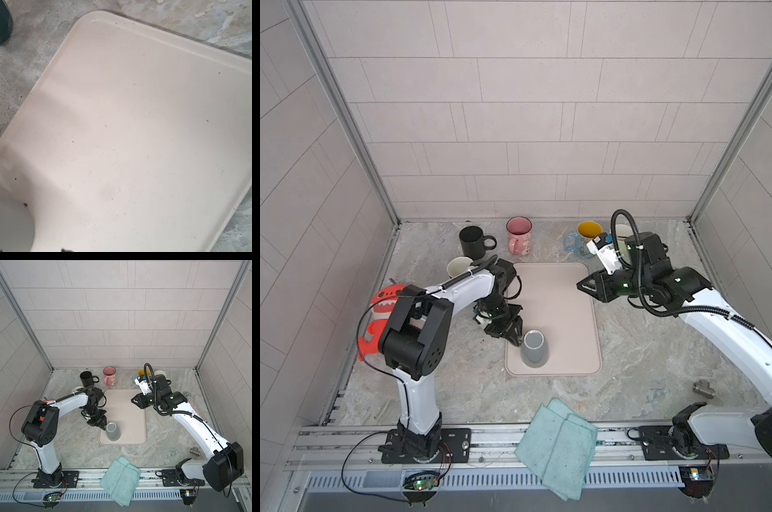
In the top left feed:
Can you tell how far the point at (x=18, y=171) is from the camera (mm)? 341 millimeters
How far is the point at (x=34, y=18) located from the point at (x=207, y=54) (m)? 0.270 meters
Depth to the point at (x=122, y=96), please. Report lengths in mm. 359 millimeters
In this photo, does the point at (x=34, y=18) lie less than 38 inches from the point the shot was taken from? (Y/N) Y
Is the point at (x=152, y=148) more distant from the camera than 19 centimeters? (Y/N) Y
